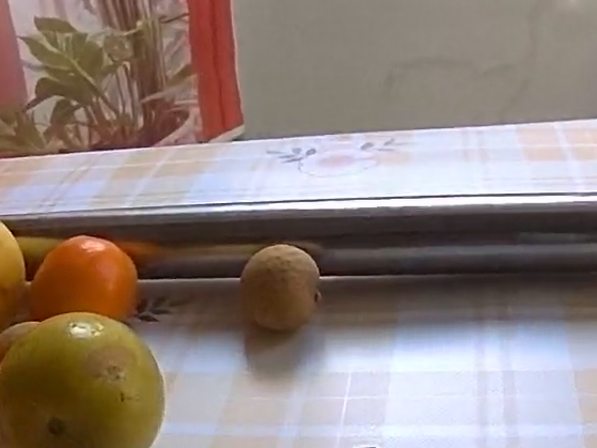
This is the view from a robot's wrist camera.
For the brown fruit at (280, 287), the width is 0.026 m.
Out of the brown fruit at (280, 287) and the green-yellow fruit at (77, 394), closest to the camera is the green-yellow fruit.
